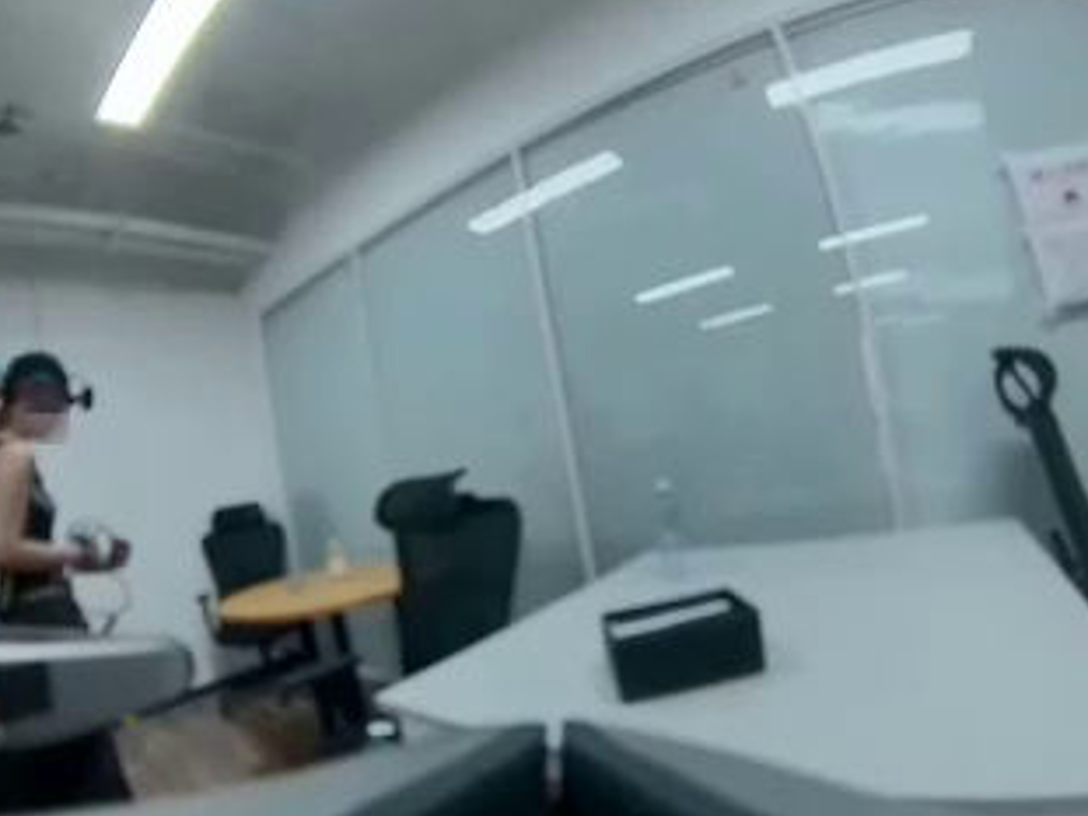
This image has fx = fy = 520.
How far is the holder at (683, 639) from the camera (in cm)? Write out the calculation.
Real span ≈ 19.9 cm
Edge pixels: (609, 659), (760, 628)
Apparent span = √((760 - 609)² + (659 - 628)²) = 154 px
Distance = focal length × real span / apparent span = 520 × 19.9 / 154 = 67.2 cm
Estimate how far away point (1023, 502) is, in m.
1.178
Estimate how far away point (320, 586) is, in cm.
194.1
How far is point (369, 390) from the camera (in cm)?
259.6
